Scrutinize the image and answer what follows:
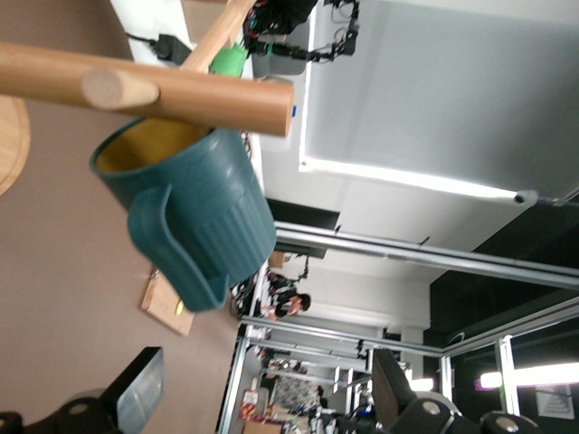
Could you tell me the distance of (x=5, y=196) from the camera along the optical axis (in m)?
0.35

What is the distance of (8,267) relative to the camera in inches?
14.43

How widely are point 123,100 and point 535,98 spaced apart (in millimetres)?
2981

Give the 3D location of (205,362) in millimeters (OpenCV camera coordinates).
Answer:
(-328, 536, 1322)

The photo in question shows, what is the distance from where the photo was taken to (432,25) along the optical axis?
2.14 m

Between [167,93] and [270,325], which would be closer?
[167,93]

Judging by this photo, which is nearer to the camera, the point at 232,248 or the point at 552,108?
the point at 232,248

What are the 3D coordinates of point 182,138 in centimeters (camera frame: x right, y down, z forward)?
(-6.3, -4.7, 20.0)

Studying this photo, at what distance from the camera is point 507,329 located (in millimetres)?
1306

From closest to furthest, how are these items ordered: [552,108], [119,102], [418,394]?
[418,394], [119,102], [552,108]

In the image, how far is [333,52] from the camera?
1.27 metres

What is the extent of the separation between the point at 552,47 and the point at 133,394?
9.234 feet

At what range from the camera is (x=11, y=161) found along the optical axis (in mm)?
343

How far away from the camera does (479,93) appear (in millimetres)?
2474

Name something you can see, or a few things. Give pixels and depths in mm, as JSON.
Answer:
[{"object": "cup", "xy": [204, 221], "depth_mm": 178}]

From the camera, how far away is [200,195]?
0.557 ft

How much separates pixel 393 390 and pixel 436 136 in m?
3.10

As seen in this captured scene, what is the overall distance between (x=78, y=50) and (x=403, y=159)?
10.104 ft
